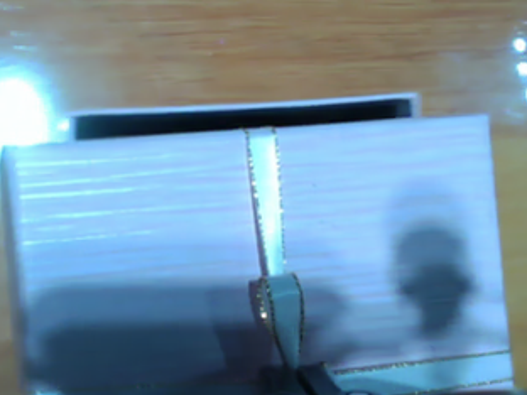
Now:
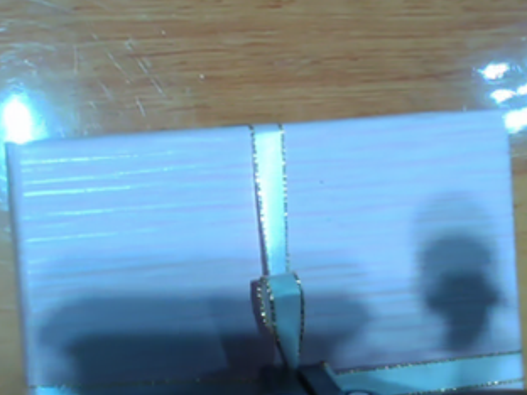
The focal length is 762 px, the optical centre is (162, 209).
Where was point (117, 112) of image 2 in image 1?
[138, 82]
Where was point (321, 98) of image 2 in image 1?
[310, 74]
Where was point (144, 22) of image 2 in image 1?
[162, 6]
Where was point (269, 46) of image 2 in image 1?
[267, 29]
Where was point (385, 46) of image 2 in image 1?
[365, 31]
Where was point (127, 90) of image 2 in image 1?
[147, 64]
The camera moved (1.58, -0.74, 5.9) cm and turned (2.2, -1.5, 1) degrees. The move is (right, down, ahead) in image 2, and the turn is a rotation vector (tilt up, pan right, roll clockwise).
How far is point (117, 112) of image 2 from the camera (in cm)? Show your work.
Match in image 1: (138, 82)
Lens distortion: small
With the camera's turn undone = (138, 82) rotated by (-2.2, 1.5, -1) degrees = (156, 112)
Shift in x = 156 − 117 = 39 px
Pixels from centre = 156 − 162 = -6 px
Depth = (focal length × move right − pixels from centre × move ahead) / shift = (762 × 1.58 − (-6) × 5.9) / 39 = (1203.96 − (-35.4)) / 39 = 1239.36 / 39 = 31.8 cm
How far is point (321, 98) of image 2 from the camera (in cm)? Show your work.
Match in image 1: (310, 74)
Lens distortion: small
With the camera's turn undone = (310, 74) rotated by (-2.2, 1.5, -1) degrees = (328, 101)
Shift in x = 328 − 321 = 7 px, too small to triangulate
Estimated depth ≈ 32.5 cm
